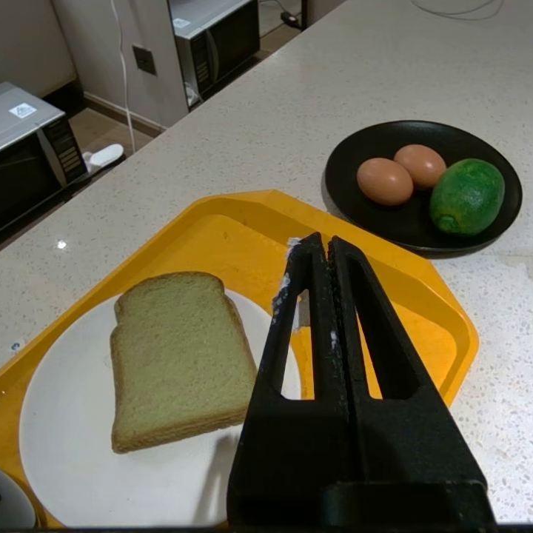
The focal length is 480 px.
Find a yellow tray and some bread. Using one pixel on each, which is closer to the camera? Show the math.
Yellow tray: pixel (223, 239), depth ~ 46.3 cm
Bread: pixel (183, 363), depth ~ 35.3 cm
Comparison: 35.3 < 46.3
Answer: bread
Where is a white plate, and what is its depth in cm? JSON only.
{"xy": [157, 485], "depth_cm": 31.4}
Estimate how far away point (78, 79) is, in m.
1.985
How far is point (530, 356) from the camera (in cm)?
38.7
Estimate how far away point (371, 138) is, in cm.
54.3
